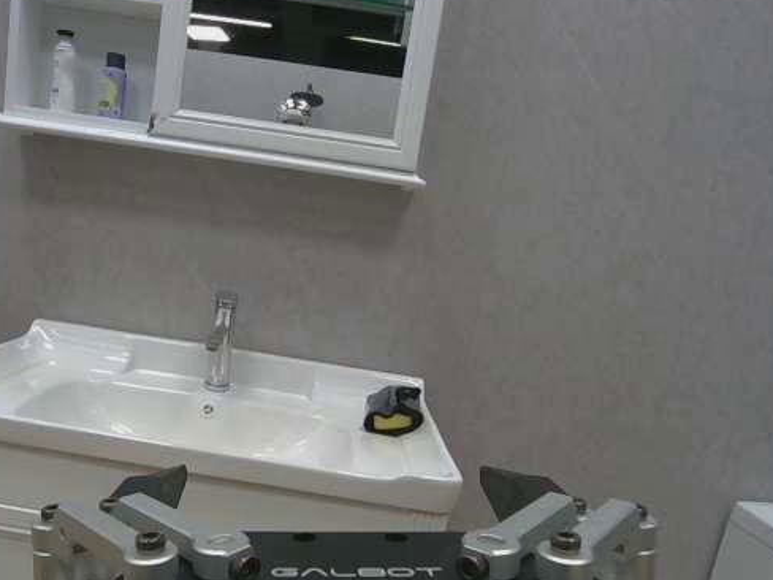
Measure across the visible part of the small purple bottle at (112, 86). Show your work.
Actual size: about 11.5 cm
Opposite edges: (110, 116), (115, 53)
Apparent size = sqrt((115 - 110)^2 + (116 - 53)^2) = 63 px
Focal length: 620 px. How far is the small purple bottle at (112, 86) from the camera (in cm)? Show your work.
Depth = focal length * actual size / apparent size = 620 * 11.5 / 63 = 113.2 cm
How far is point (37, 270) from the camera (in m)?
1.263
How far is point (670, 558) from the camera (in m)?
1.266
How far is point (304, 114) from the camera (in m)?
1.108
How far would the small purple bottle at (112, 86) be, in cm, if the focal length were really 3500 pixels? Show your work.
Depth = focal length * actual size / apparent size = 3500 * 11.5 / 63 = 638.9 cm
